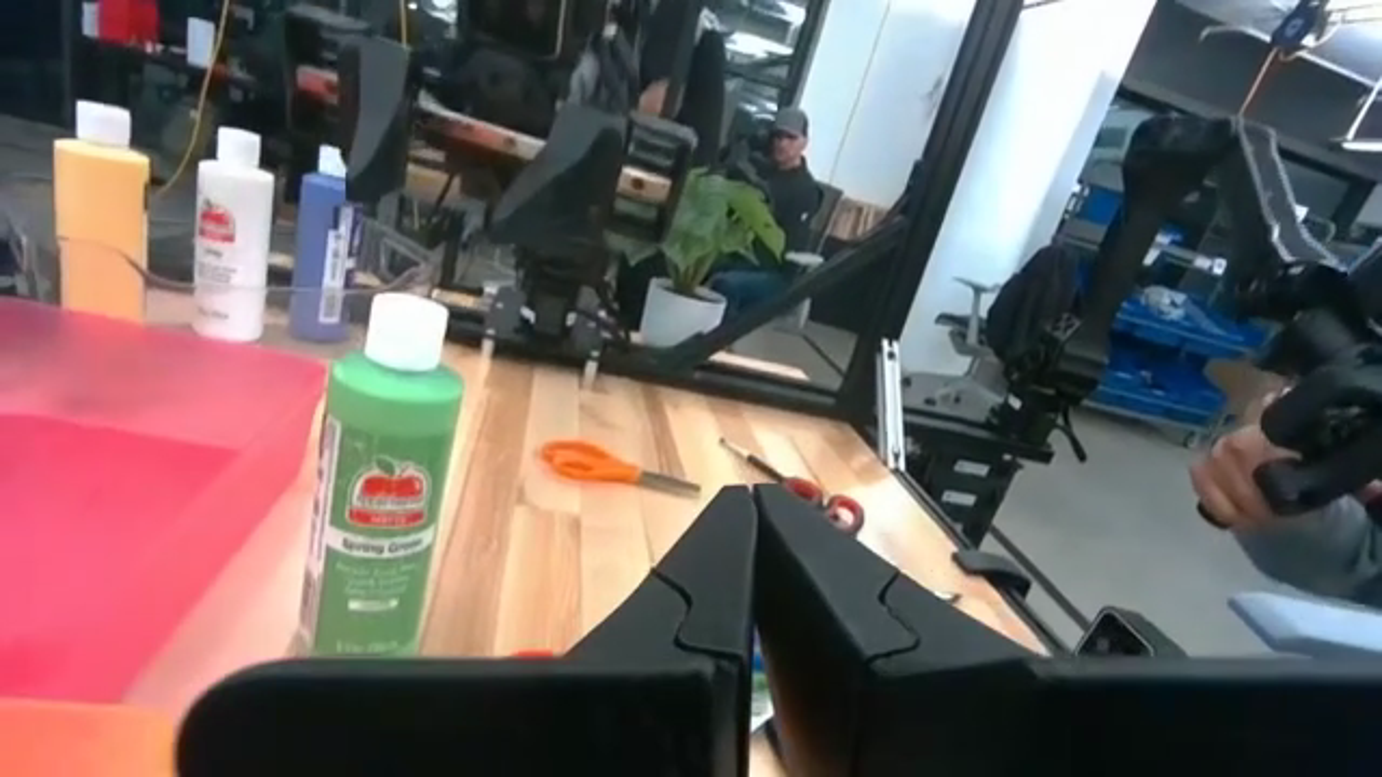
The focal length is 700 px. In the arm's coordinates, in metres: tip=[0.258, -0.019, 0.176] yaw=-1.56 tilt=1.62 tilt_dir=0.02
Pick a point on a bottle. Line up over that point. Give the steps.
Bottle: pixel (387, 508)
Spot straight below the gripper: below the picture
Offset right in the picture ≈ -0.105 m
Offset up in the picture ≈ 0.143 m
Picture right, in the arm's axes = (cos(yaw), sin(yaw)) = (cos(-1.56), sin(-1.56)) = (0.011, -1.000)
Picture up, in the arm's axes = (-sin(yaw), cos(yaw)) = (1.000, 0.011)
Move = offset right × picture right + offset up × picture up = -0.105 × (0.011, -1.000) + 0.143 × (1.000, 0.011) = (0.142, 0.107) m
New position = tip + move = (0.258, -0.019) + (0.142, 0.107) = (0.400, 0.088) m
Distance to move = √(0.142² + 0.107²) = 0.178 m
Lined up already (within 0.02 m)? 0.178 ≥ 0.02, so no
